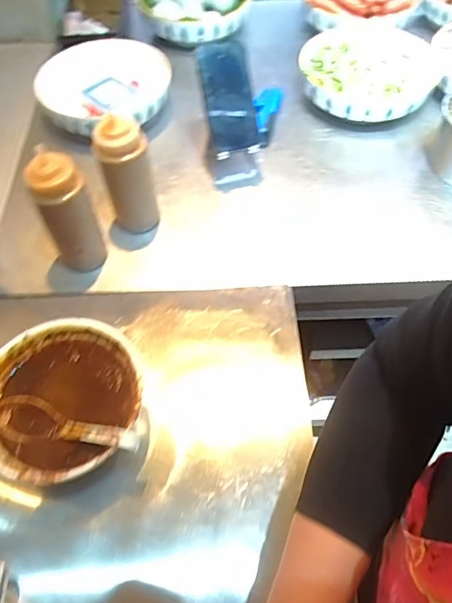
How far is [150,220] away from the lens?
2.345 feet

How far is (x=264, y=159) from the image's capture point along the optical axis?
0.790 m

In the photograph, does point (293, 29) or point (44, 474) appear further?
point (293, 29)

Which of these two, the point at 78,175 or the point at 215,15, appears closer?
the point at 78,175

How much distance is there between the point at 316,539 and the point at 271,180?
0.581m

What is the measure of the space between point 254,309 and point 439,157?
1.284 feet

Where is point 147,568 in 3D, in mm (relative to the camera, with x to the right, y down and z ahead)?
(-78, 266, 481)

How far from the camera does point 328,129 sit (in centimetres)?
83.4

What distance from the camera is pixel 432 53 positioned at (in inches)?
34.47

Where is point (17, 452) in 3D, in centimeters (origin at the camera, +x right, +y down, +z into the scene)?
(-21.7, 15.7, 50.3)

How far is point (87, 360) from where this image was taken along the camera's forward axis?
555 mm

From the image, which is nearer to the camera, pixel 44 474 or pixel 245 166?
pixel 44 474

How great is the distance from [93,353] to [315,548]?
344 mm

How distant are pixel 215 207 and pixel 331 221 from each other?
18.4 cm

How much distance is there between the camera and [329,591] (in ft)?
0.952

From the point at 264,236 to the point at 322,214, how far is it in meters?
0.098

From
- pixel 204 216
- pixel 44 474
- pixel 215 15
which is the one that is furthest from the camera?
pixel 215 15

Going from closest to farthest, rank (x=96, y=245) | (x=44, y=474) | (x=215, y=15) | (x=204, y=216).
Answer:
1. (x=44, y=474)
2. (x=96, y=245)
3. (x=204, y=216)
4. (x=215, y=15)

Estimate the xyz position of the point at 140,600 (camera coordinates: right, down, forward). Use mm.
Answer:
(-83, 289, 469)

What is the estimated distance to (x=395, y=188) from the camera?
2.503 feet

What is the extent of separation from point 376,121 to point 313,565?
71.8cm

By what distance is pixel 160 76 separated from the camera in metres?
0.822

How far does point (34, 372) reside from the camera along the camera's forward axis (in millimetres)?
563
